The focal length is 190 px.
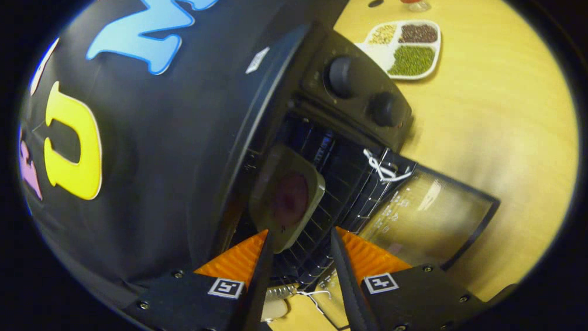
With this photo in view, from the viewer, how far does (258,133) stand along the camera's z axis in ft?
0.36

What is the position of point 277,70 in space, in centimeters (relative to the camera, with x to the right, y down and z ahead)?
(-1.1, -6.6, 10.2)

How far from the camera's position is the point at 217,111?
14.68 inches

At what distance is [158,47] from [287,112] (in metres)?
0.39

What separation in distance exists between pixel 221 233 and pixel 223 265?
0.148ft

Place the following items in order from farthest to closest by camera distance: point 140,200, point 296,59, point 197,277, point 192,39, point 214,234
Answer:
point 140,200 > point 192,39 > point 214,234 > point 296,59 > point 197,277

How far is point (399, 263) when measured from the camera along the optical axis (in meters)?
0.08

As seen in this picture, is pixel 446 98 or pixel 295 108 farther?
pixel 446 98

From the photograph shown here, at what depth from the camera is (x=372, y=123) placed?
0.16 m

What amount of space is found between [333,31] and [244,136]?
0.11m

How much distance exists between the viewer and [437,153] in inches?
6.91

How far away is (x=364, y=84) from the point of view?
12.3cm

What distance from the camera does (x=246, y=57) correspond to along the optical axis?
1.125ft

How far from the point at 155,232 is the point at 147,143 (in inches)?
11.53

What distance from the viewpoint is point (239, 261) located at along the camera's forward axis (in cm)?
9.4

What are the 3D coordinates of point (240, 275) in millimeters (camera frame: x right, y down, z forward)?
(-28, 66, 79)

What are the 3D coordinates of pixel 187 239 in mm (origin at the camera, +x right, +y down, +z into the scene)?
(-310, 252, 446)

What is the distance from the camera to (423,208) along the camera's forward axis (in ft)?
0.52

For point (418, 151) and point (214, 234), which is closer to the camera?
point (214, 234)

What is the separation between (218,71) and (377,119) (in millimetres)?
348

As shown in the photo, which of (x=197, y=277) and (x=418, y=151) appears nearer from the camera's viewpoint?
(x=197, y=277)

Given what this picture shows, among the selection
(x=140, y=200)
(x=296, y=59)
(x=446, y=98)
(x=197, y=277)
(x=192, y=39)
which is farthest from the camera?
(x=140, y=200)

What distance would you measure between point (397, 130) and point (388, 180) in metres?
0.07
